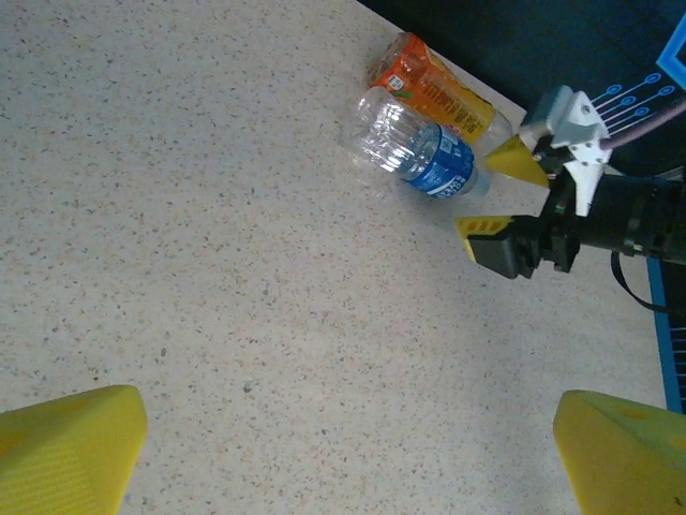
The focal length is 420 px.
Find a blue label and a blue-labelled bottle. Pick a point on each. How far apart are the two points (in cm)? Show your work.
Blue label: at (448, 171), depth ≈ 39.0 cm
Blue-labelled bottle: at (384, 133), depth ≈ 36.2 cm
Gap across the image ≈ 6.8 cm
Depth gap = 39.0 - 36.2 = 2.8 cm
Straight-line distance = √(gap across the image² + depth gap²) = √(6.8² + 2.8²) = 7.4 cm
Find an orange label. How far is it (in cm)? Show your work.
Position in the image: (422, 83)
Edges: (394, 61), (484, 131)
Size in pixels = √((484 - 394)² + (131 - 61)²) = 114 px
Actual size ≈ 12.0 cm
Depth = focal length · actual size / size in pixels = 420 · 12.0 / 114 = 44.2 cm
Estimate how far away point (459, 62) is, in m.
0.552
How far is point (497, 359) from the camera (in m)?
0.446
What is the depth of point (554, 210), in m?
0.304
